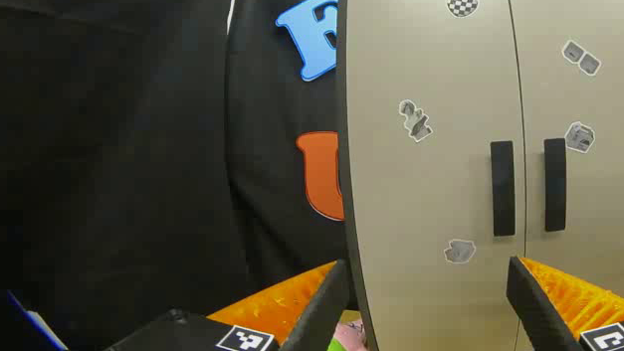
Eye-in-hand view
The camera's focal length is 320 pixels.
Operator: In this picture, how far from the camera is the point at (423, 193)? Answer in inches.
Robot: 16.2
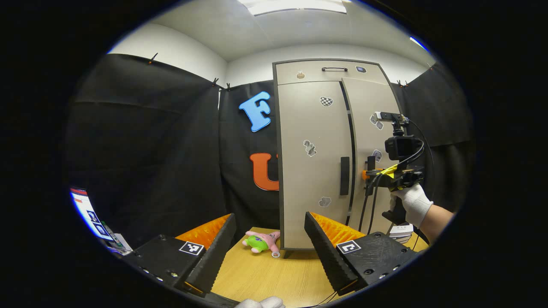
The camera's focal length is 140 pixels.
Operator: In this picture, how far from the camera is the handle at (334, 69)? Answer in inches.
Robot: 16.1
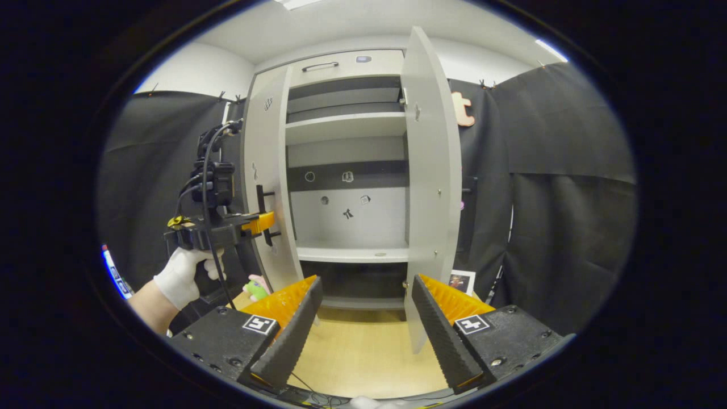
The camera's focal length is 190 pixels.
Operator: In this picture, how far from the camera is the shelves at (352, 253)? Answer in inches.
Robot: 22.7
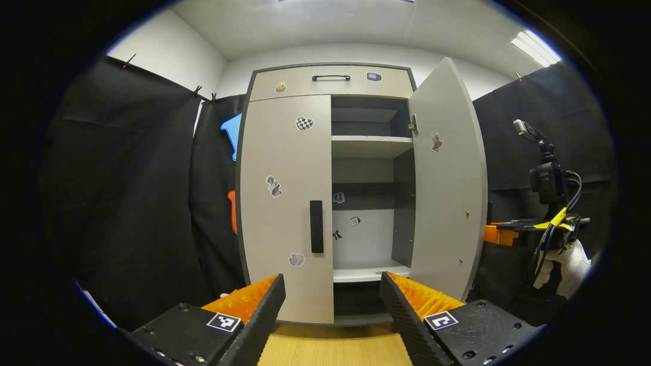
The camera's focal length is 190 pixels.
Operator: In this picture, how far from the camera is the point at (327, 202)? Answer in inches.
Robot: 18.0
